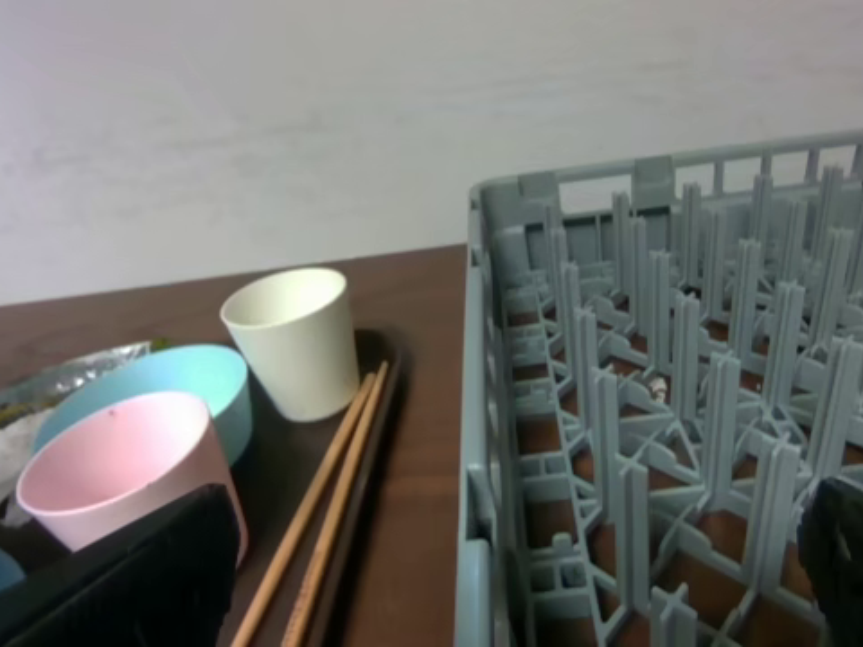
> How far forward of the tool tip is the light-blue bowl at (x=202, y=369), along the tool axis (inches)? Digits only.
10.4
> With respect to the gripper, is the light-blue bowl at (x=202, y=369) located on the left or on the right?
left
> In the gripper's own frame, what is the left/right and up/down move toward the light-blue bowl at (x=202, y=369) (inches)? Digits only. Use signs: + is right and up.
[-8.2, -4.7]
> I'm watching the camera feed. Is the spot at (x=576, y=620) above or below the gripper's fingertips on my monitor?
below
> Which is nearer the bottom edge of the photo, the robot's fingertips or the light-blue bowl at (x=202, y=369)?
the robot's fingertips
